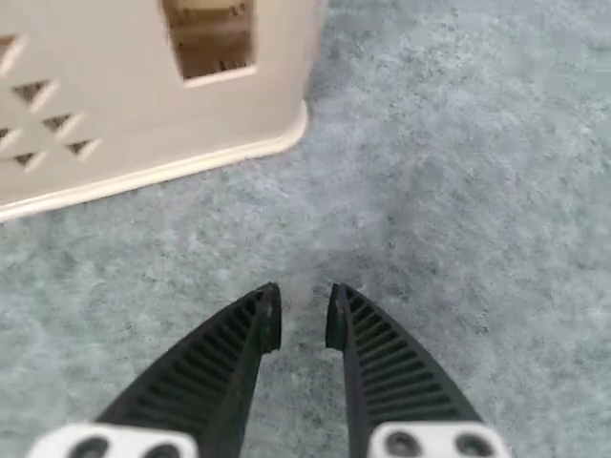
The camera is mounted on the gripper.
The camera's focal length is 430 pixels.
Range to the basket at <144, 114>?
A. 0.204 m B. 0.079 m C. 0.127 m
C. 0.127 m
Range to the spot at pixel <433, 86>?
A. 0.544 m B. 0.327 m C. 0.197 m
C. 0.197 m
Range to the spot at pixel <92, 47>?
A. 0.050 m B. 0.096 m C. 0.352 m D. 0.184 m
B. 0.096 m
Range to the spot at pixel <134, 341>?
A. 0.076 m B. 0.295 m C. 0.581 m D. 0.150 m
D. 0.150 m
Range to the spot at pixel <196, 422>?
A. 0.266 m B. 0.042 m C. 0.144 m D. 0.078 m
D. 0.078 m
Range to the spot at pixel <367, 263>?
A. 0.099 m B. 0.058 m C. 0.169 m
C. 0.169 m
